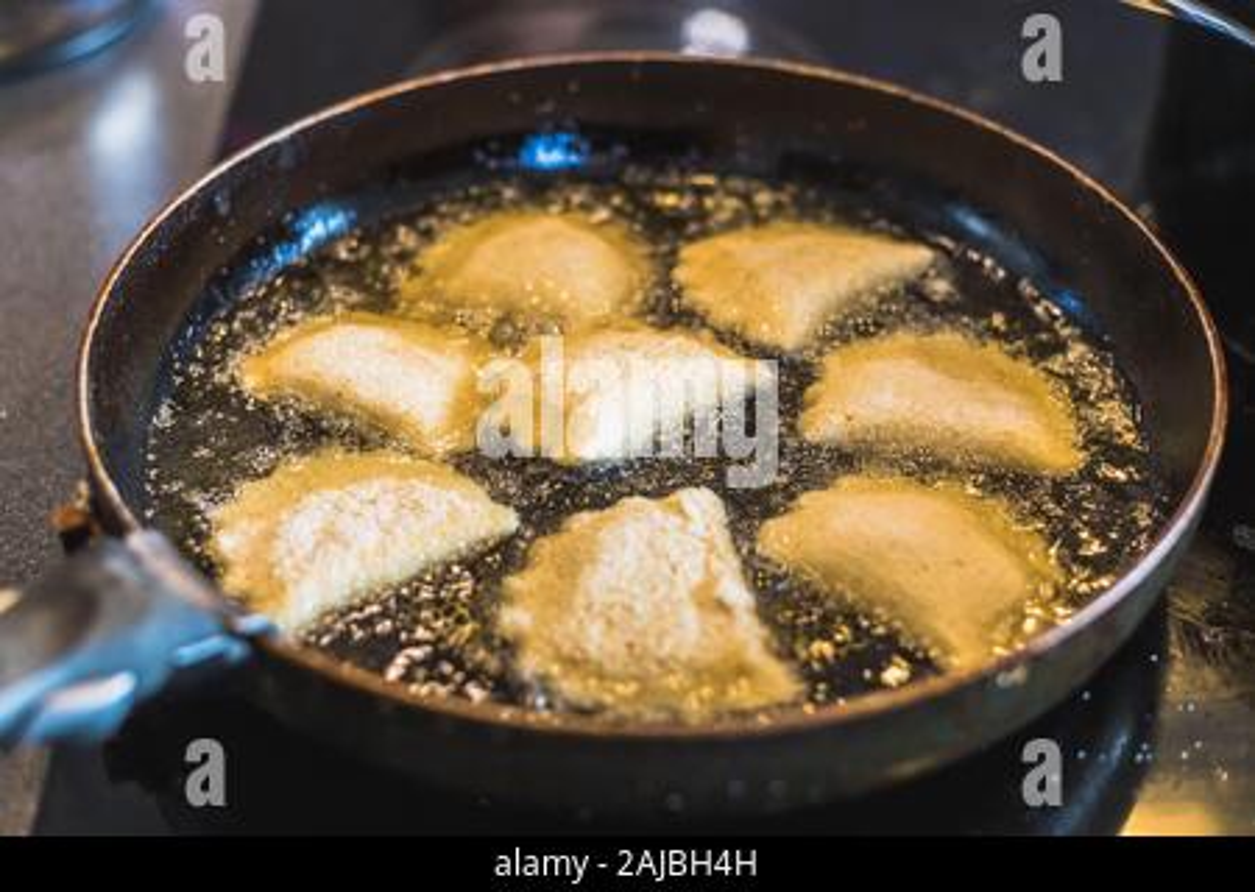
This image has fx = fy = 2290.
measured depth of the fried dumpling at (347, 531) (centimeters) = 60.7
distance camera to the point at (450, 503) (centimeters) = 61.5
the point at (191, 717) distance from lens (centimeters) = 59.1
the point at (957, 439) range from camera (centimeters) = 64.9
